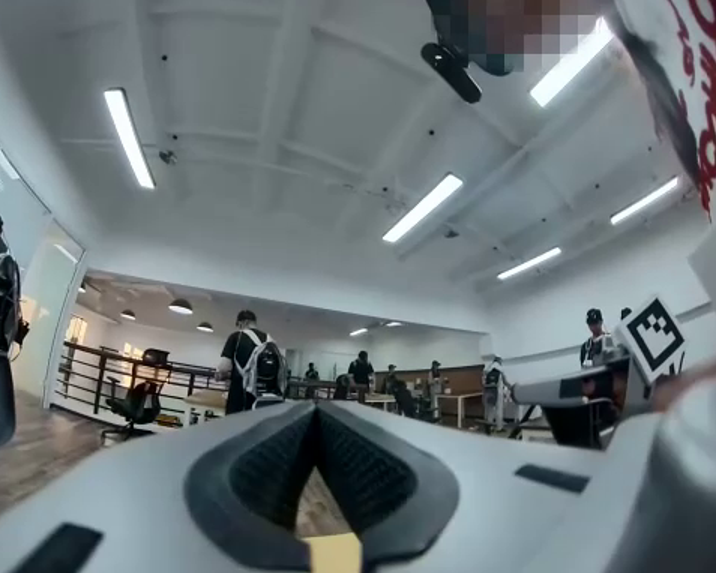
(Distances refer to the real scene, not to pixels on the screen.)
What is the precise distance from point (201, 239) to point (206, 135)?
1.495 metres

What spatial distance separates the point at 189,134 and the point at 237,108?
0.742 metres

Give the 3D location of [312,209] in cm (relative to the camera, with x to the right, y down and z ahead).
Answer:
(-70.6, -127.4, 354.8)

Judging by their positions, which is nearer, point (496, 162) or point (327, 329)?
point (496, 162)

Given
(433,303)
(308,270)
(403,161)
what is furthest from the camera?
(433,303)

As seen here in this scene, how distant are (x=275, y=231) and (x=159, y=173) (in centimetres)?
199.6

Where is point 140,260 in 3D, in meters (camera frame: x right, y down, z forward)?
(-3.038, -0.410, 2.291)

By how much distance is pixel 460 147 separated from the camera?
252.0cm

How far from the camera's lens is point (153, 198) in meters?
2.619

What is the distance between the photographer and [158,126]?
170.6 centimetres

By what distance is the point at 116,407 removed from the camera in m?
1.283

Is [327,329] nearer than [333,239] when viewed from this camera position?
No

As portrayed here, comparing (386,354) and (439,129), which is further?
(386,354)

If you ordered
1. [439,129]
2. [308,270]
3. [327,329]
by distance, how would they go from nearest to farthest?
[439,129]
[308,270]
[327,329]

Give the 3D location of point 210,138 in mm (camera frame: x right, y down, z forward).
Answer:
(-1734, -1892, 2148)

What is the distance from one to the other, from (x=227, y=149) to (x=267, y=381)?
2.828 meters

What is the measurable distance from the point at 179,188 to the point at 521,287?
22.307ft

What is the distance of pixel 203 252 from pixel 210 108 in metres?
1.949

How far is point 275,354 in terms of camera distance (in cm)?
162.9

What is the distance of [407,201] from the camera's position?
3.355m

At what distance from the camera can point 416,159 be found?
8.907 ft

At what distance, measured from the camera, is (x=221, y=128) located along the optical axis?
6.780 feet

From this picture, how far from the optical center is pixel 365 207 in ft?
11.530
